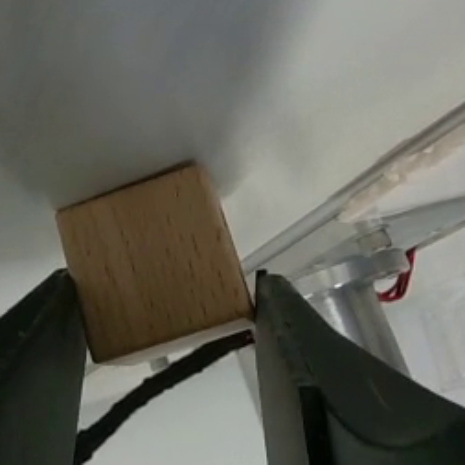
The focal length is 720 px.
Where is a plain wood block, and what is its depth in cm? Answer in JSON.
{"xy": [151, 260], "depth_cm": 13.3}
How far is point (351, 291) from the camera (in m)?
0.277
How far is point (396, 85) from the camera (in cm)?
13.5
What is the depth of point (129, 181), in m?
0.135
